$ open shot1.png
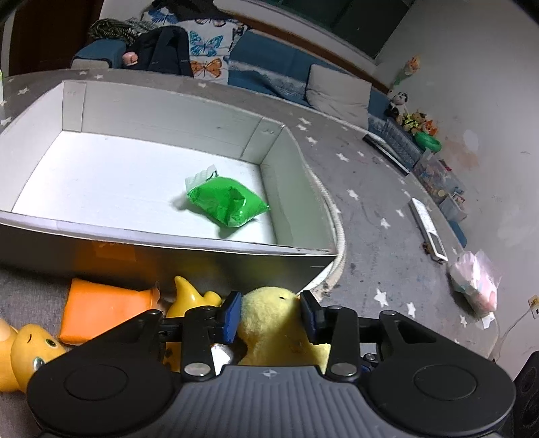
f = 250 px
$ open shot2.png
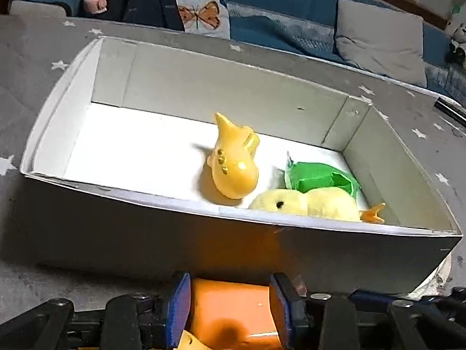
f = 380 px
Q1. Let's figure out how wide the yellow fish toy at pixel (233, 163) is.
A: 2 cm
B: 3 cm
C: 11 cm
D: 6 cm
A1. B

